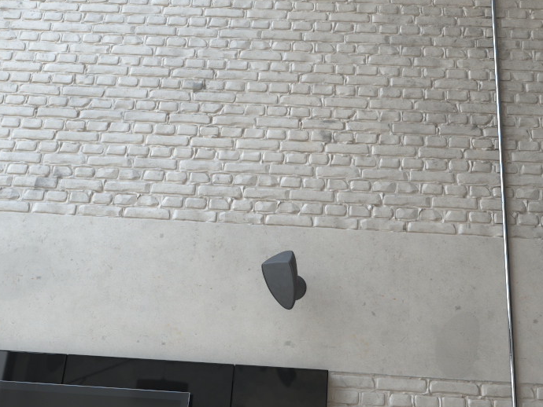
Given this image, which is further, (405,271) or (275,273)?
(405,271)

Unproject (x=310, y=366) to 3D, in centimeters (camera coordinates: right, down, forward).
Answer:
(21, 85, 369)

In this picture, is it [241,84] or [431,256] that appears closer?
[431,256]

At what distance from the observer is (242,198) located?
404 cm

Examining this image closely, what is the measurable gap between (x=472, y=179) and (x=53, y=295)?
96.2 inches

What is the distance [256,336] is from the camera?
376 cm

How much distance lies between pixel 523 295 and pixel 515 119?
107 cm

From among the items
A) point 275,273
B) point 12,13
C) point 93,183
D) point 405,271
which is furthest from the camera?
point 12,13

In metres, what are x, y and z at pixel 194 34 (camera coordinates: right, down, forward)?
(-0.49, -1.08, 4.41)

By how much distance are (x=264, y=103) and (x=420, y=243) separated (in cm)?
126

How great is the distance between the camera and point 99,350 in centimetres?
378

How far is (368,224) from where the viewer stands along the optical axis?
3.93 m

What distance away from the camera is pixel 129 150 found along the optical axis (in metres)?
4.17

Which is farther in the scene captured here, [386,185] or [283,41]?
[283,41]

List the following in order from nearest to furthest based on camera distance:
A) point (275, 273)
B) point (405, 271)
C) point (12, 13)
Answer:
point (275, 273)
point (405, 271)
point (12, 13)

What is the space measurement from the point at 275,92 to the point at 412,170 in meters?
0.96

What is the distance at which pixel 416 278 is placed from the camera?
3810 mm

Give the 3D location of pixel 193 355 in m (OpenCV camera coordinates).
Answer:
(-0.41, 0.80, 3.74)

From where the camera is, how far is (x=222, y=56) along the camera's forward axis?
14.3 ft

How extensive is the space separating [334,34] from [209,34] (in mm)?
796

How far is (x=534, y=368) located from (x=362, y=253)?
1.07m

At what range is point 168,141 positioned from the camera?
417 cm

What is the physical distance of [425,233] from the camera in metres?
3.89
